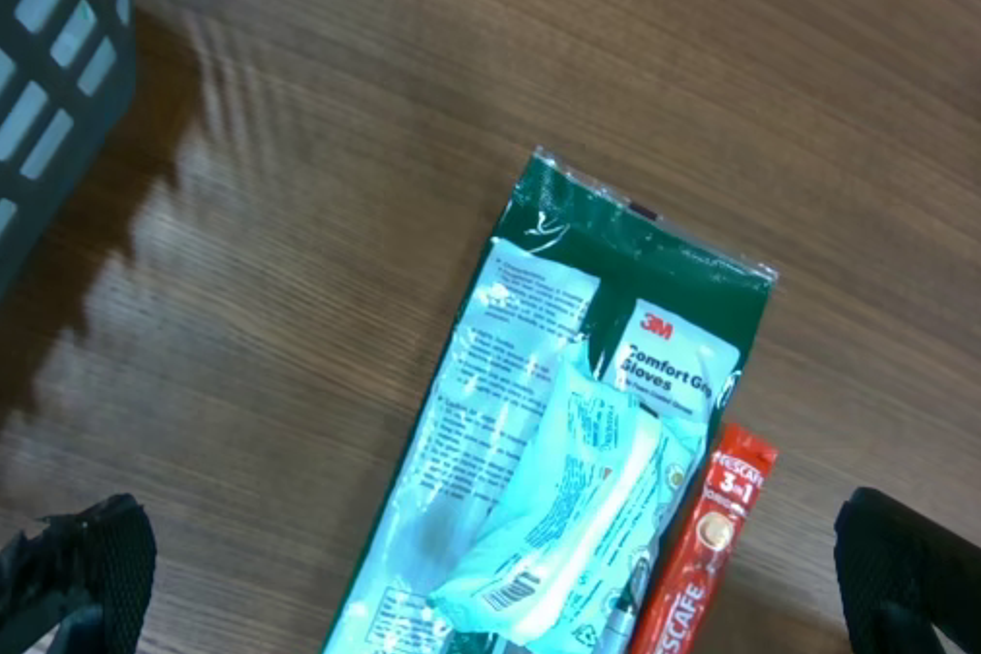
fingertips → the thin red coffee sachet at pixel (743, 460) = 24.5 centimeters.
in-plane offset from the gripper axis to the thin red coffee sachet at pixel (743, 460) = 11.5 centimeters right, 13.0 centimeters down.
